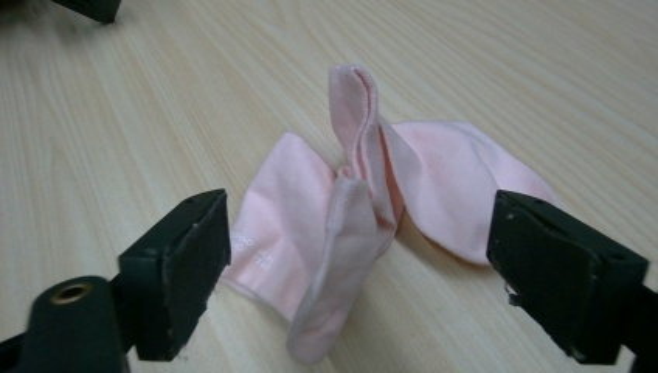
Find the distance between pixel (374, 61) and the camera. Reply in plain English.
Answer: I'd estimate 23.2 cm.
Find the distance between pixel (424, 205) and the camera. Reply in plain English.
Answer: I'd estimate 16.2 cm.
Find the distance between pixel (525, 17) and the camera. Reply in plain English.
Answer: I'd estimate 25.1 cm.
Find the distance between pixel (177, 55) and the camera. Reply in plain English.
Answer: I'd estimate 24.1 cm.
